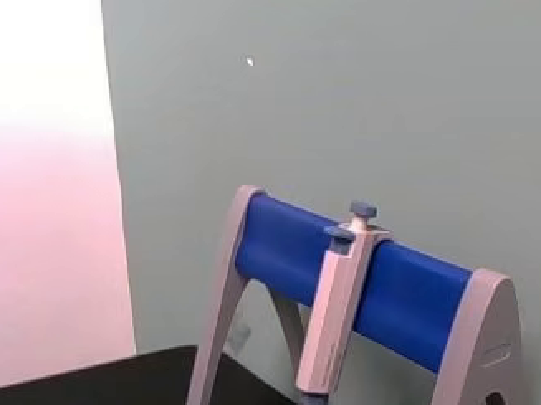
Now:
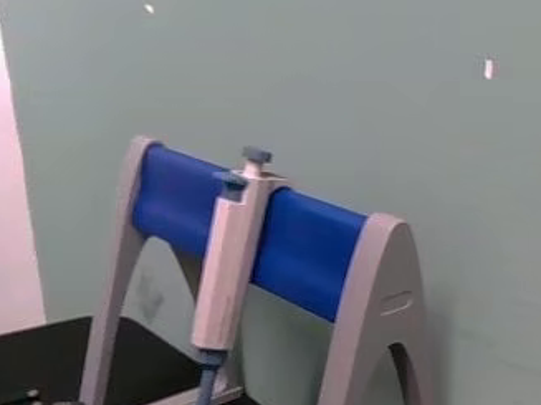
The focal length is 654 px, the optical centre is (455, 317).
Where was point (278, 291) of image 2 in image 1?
[378, 339]
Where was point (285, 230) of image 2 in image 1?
[388, 281]
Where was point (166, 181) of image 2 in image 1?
[270, 228]
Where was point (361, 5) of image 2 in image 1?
[460, 63]
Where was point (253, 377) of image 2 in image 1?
out of view
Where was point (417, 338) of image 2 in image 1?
[514, 388]
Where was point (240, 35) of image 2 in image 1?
[338, 88]
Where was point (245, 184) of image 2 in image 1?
[352, 238]
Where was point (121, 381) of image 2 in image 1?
out of view
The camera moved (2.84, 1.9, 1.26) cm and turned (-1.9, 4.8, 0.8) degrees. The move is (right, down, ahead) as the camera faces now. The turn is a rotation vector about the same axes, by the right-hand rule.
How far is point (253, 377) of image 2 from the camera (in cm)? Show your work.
Match in image 1: out of view, so can't triangulate
Estimated depth ≈ 68.4 cm
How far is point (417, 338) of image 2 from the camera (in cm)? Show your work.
Match in image 1: (514, 388)
Lens distortion: small
Without the rotation = (514, 388) rotated by (1.9, -4.8, -0.8) degrees = (460, 365)
Shift in x = 460 − 417 = 43 px
Pixels from centre = 460 − 455 = 5 px
Depth = (focal length × move right − pixels from centre × move ahead) / shift = (654 × 2.84 − 5 × 1.26) / 43 = (1857.36 − 6.3) / 43 = 1851.06 / 43 = 43.0 cm
